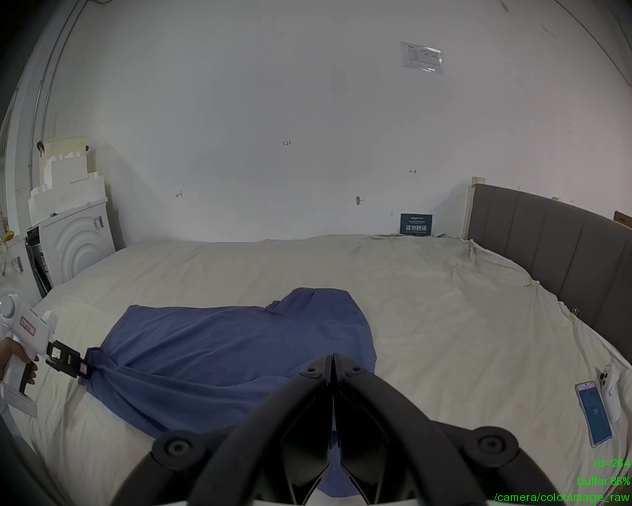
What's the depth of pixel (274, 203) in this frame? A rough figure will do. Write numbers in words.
forty-two inches

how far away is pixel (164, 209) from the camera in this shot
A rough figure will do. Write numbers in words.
forty-four inches

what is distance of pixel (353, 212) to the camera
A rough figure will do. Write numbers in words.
forty-two inches

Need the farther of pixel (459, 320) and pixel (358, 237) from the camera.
pixel (358, 237)

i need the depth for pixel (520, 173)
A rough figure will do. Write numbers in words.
thirty-four inches

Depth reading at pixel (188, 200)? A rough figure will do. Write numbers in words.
forty-three inches

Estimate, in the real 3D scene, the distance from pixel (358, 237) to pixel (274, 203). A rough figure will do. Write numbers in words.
eighteen inches

